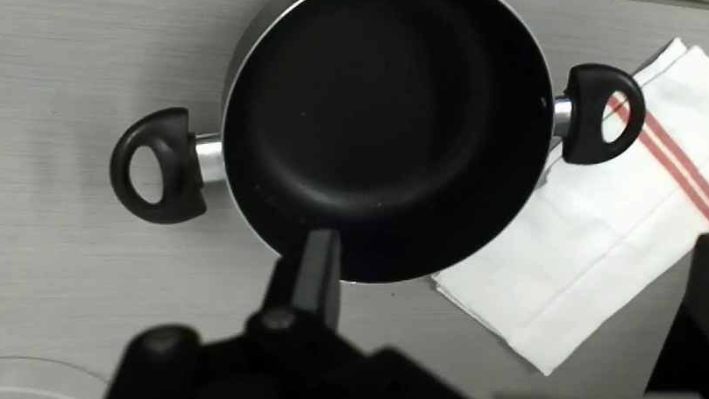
[request] Determine the distance from pixel 118,17 to the black pot located at 382,119. [centimetres]
[reply] 21.6 centimeters
[request] How far is pixel 319,249 located from pixel 616,348? [centimetres]
[reply] 66.3 centimeters
[request] How far do you reckon pixel 570,146 is from pixel 661,327? [centimetres]
[reply] 34.5 centimeters
[request] Where in the image do you see a folded red-striped cloth, and how far from the camera (in centimetres)?
[reply] 600,241, 63.5 centimeters
